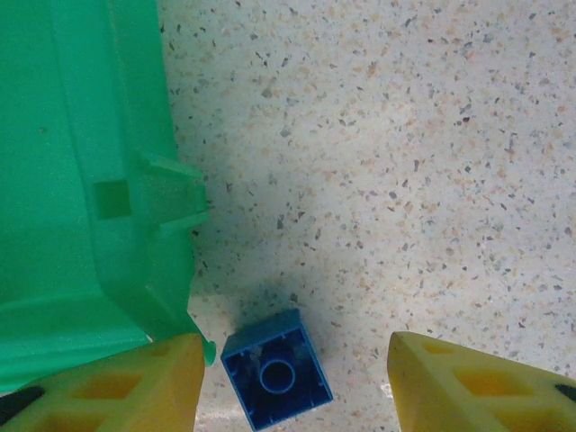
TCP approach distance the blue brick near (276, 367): 3 cm
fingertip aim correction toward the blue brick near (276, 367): left: 1 cm / down: 4 cm
